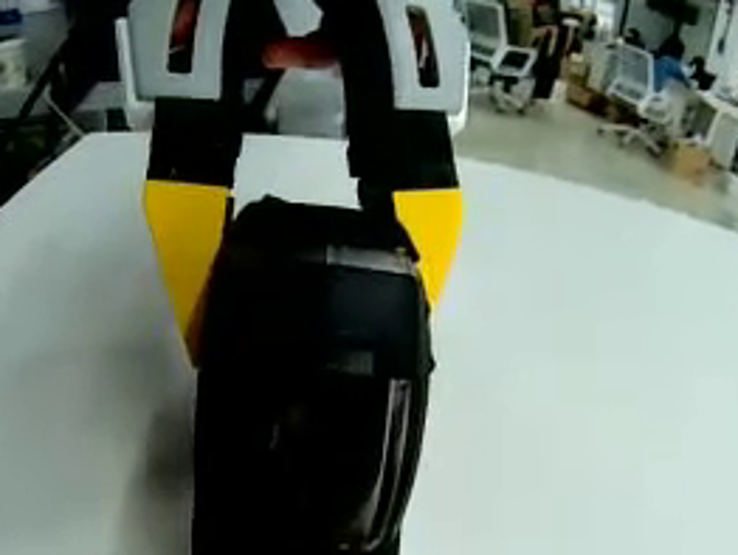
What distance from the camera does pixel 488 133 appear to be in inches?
133.58

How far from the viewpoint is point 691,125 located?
3919 mm

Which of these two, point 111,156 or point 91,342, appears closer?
point 91,342

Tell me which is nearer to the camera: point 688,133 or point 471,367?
point 471,367

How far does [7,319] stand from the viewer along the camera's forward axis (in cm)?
21.4

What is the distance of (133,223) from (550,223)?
265 mm

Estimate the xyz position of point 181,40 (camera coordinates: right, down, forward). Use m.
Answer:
(-0.045, -0.063, 0.140)

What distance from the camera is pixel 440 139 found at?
0.166m

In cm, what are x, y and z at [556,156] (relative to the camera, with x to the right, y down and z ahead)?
(108.9, -73.2, 332.6)

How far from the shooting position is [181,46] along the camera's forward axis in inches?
5.50

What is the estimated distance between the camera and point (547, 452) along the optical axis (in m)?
0.199

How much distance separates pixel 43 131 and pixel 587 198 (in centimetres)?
85.9

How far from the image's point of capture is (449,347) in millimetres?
242

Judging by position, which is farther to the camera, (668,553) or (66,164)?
(66,164)

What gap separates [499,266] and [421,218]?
0.166 meters

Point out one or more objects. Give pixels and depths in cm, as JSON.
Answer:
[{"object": "case", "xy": [311, 418], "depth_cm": 10.5}]

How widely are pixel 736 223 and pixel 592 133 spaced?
1.272m

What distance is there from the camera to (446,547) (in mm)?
156
